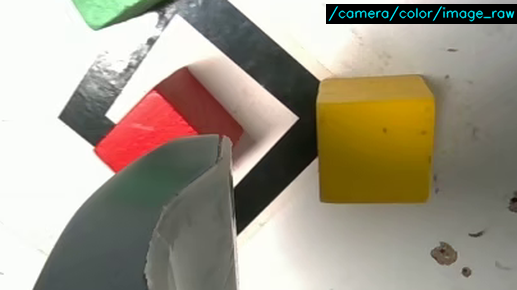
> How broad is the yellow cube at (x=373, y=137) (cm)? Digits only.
4.0
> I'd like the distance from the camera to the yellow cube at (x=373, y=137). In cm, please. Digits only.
17.7
